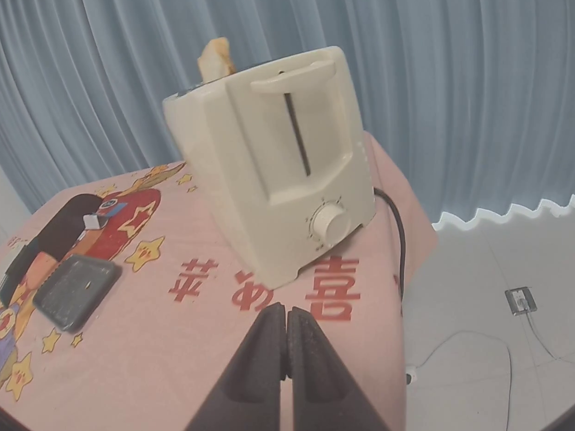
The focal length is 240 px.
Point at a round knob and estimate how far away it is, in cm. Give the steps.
Position in the image: (330, 221)
Opposite edges: (318, 237), (344, 209)
Span in pixels = √((344 − 318)² + (237 − 209)²) = 38 px
True span ≈ 2.8 cm
Distance = focal length × true span ÷ span in pixels = 240 × 2.8 ÷ 38 = 17.7 cm
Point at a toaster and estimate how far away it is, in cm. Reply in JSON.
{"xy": [271, 140], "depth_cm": 14.8}
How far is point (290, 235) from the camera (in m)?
0.175
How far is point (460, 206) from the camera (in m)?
1.038
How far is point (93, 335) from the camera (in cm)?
17.8
